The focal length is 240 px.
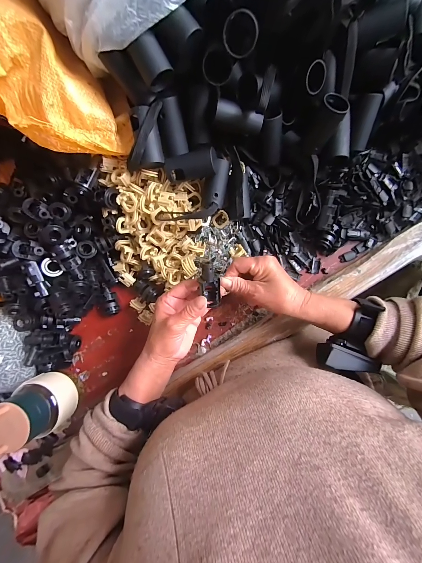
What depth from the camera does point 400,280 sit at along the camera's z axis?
386mm

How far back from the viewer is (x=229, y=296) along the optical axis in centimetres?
38.7

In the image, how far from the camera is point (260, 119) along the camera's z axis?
0.30 meters

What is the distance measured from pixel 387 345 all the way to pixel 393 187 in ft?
0.72

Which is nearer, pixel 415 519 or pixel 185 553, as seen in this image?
pixel 415 519

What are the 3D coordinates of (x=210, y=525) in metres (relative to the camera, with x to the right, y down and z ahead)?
(-0.001, 0.169, 0.168)

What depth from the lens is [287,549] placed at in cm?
14.9

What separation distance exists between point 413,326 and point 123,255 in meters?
0.38

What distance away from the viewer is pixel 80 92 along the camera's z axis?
0.28 meters

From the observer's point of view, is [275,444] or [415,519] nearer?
[415,519]

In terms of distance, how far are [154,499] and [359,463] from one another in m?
0.16

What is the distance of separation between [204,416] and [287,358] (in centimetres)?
14.5

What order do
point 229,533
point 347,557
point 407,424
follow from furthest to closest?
point 407,424
point 229,533
point 347,557

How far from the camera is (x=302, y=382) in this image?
227 millimetres

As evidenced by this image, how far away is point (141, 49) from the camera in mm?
238

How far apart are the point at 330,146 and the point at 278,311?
8.66 inches

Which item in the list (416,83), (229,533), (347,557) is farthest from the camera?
(416,83)

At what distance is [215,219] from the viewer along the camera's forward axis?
1.205ft

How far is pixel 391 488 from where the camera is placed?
0.16 m

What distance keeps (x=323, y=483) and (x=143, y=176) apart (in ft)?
1.19

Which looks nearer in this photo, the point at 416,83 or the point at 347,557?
the point at 347,557

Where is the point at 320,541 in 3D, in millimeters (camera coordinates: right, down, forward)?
(65, 155, 146)

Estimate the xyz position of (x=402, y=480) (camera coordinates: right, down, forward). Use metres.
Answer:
(0.125, 0.129, 0.159)
